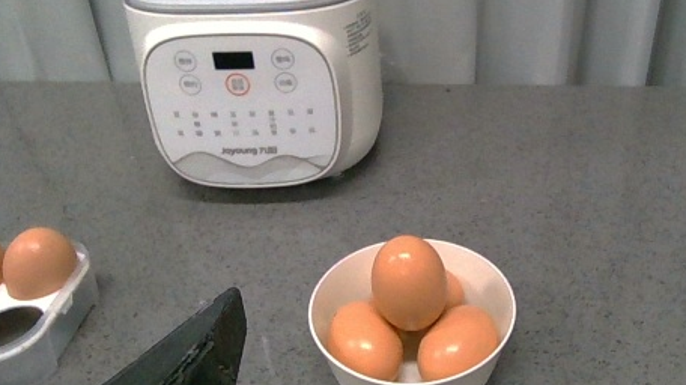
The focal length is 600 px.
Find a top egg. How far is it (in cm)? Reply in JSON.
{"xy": [409, 286], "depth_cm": 32.3}
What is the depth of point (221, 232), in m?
0.483
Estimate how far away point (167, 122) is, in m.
0.473
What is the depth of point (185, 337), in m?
0.085
